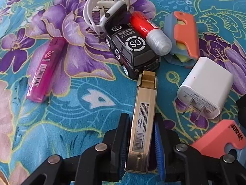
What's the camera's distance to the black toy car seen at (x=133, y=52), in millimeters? 132
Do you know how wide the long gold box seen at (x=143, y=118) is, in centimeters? 1.5
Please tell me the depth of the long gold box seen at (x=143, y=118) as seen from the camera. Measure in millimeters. 106
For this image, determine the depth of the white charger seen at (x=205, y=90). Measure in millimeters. 118
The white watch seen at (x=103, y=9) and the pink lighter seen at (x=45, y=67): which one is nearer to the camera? pink lighter
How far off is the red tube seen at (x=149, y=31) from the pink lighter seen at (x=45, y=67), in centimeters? 11.1
